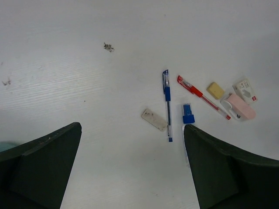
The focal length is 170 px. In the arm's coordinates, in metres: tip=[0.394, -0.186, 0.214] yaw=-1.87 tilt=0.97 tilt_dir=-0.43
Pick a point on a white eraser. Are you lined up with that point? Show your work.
White eraser: at (154, 119)
Going straight down, the gripper lands at: (117, 122)
Gap right in the picture ≈ 0.073 m
Gap up in the picture ≈ 0.008 m
Picture right, in the arm's axes = (cos(yaw), sin(yaw)) = (cos(-1.87), sin(-1.87)) = (-0.295, -0.956)
Picture up, in the arm's axes = (-sin(yaw), cos(yaw)) = (0.956, -0.295)
Move = gap right × picture right + gap up × picture up = 0.073 × (-0.295, -0.956) + 0.008 × (0.956, -0.295) = (-0.014, -0.072) m
Goal = tip + move = (0.394, -0.186) + (-0.014, -0.072) = (0.380, -0.258) m
Distance to move = √((-0.014)² + (-0.072)²) = 0.073 m
Lined up (within 0.02 m)? 0.073 ≥ 0.02, so no
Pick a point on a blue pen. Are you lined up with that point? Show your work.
Blue pen: at (166, 104)
Going straight down, the gripper lands at: (117, 122)
Gap right in the picture ≈ 0.100 m
Gap up in the picture ≈ 0.038 m
Picture right, in the arm's axes = (cos(yaw), sin(yaw)) = (cos(-1.87), sin(-1.87)) = (-0.295, -0.956)
Picture up, in the arm's axes = (-sin(yaw), cos(yaw)) = (0.956, -0.295)
Move = gap right × picture right + gap up × picture up = 0.100 × (-0.295, -0.956) + 0.038 × (0.956, -0.295) = (0.007, -0.107) m
Goal = tip + move = (0.394, -0.186) + (0.007, -0.107) = (0.401, -0.293) m
Distance to move = √(0.007² + (-0.107)²) = 0.107 m
Lined up (within 0.02 m)? 0.107 ≥ 0.02, so no
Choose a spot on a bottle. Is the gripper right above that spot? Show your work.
Bottle: at (188, 114)
Going straight down, the gripper lands at: (117, 122)
Gap right in the picture ≈ 0.139 m
Gap up in the picture ≈ 0.019 m
Picture right, in the arm's axes = (cos(yaw), sin(yaw)) = (cos(-1.87), sin(-1.87)) = (-0.295, -0.956)
Picture up, in the arm's axes = (-sin(yaw), cos(yaw)) = (0.956, -0.295)
Move = gap right × picture right + gap up × picture up = 0.139 × (-0.295, -0.956) + 0.019 × (0.956, -0.295) = (-0.023, -0.138) m
Goal = tip + move = (0.394, -0.186) + (-0.023, -0.138) = (0.371, -0.324) m
Distance to move = √((-0.023)² + (-0.138)²) = 0.140 m
Lined up (within 0.02 m)? 0.140 ≥ 0.02, so no
